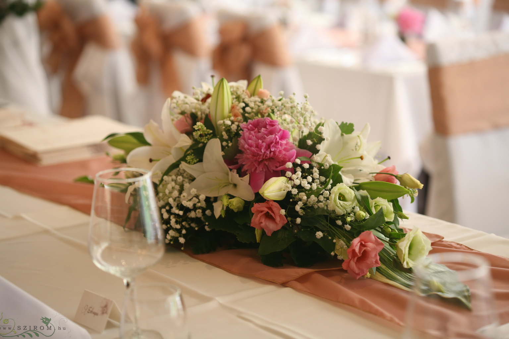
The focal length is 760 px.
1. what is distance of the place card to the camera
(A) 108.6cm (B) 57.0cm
(A)
